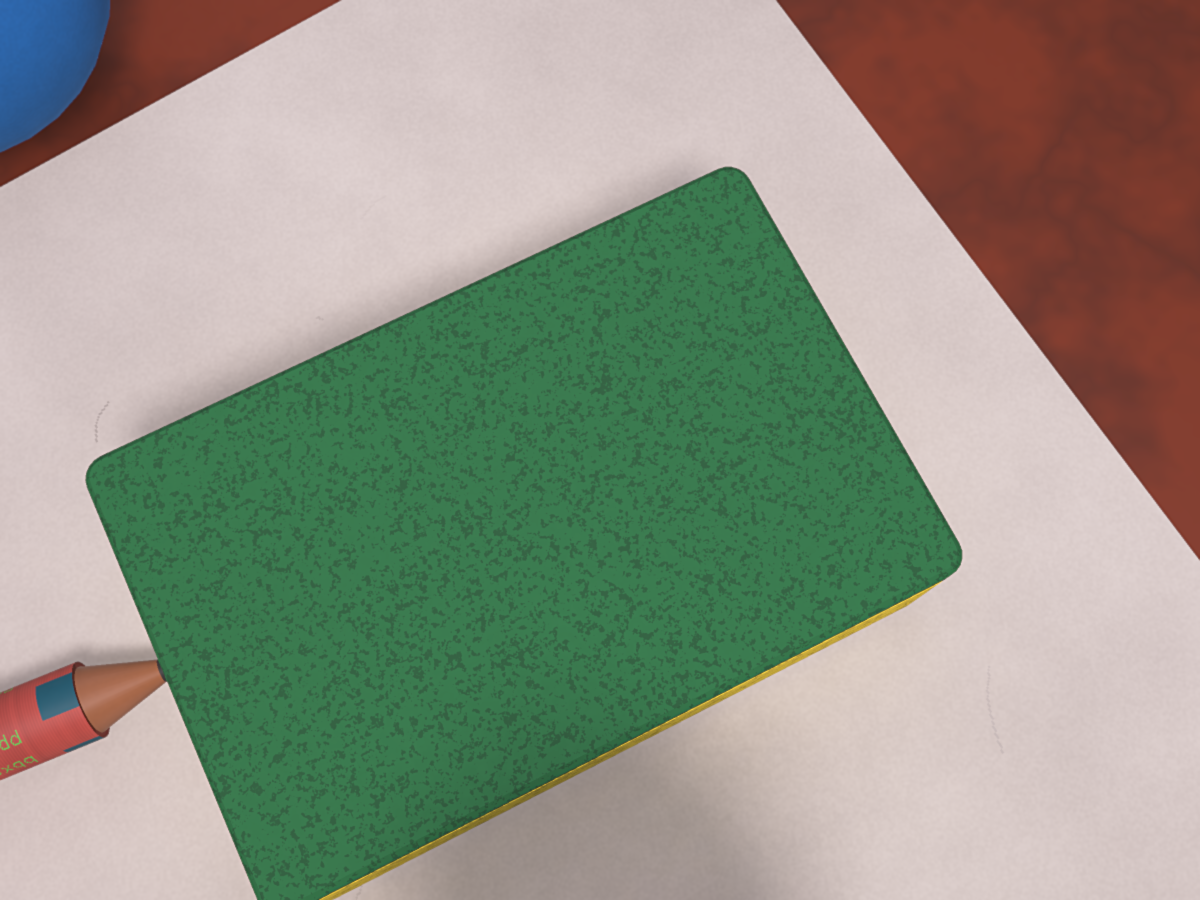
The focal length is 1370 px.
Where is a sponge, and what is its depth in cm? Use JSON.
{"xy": [514, 535], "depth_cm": 20.3}
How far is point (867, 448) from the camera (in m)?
0.206
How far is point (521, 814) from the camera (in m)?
0.225
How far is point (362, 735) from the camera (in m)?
0.196
